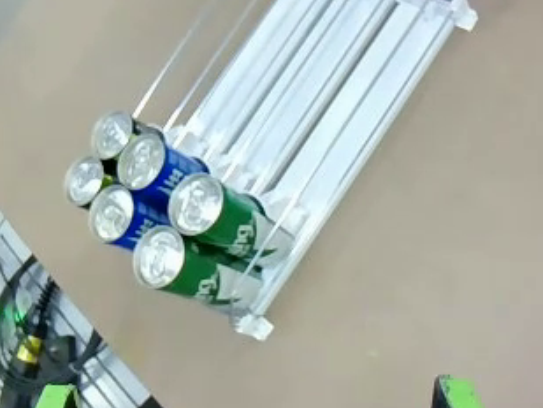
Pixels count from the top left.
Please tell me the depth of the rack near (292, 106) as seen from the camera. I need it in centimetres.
roughly 66 centimetres
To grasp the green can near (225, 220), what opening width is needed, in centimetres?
roughly 5 centimetres
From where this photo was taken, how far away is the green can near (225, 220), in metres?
roughly 0.51 metres
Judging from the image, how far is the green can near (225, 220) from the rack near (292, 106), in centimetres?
roughly 20 centimetres
